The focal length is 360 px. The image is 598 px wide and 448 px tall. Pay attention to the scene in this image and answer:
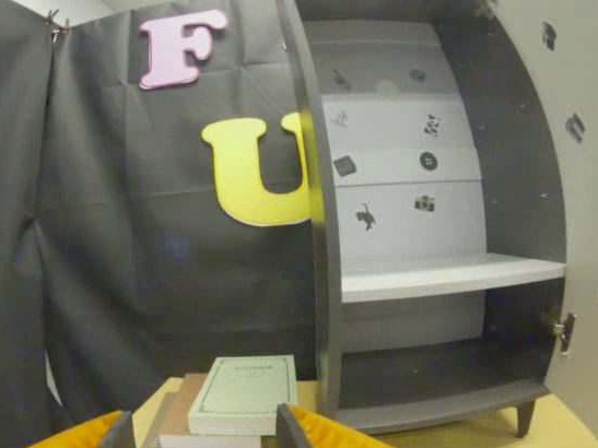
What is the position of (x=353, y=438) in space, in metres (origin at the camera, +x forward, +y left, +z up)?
(0.110, -0.027, -0.091)

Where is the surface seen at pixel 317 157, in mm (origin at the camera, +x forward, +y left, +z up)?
(423, -25, 91)

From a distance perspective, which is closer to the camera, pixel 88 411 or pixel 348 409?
pixel 348 409

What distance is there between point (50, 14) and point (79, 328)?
54.35 inches

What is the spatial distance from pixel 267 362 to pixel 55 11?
1630 millimetres

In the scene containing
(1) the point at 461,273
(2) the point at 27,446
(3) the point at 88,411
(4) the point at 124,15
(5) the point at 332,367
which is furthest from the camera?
(4) the point at 124,15

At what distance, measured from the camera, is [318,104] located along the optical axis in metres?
0.40

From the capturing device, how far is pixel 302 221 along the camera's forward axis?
0.85 metres

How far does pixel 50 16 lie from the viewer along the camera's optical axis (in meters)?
0.89

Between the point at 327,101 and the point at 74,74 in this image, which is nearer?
the point at 327,101

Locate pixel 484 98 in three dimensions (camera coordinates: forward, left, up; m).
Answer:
(0.617, -0.408, 0.289)

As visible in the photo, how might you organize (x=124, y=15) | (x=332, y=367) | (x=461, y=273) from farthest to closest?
(x=124, y=15), (x=461, y=273), (x=332, y=367)

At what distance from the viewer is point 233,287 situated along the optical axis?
0.84m

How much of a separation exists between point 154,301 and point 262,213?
0.39m

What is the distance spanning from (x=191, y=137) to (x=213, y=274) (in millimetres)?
423

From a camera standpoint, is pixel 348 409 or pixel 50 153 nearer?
pixel 348 409

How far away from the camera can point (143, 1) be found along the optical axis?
207.8 cm

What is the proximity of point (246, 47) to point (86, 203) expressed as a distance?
715 millimetres

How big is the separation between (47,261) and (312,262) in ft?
2.41

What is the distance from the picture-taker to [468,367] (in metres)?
0.53

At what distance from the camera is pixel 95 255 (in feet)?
2.71

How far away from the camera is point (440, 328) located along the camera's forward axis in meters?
0.67

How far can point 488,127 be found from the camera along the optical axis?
2.076ft
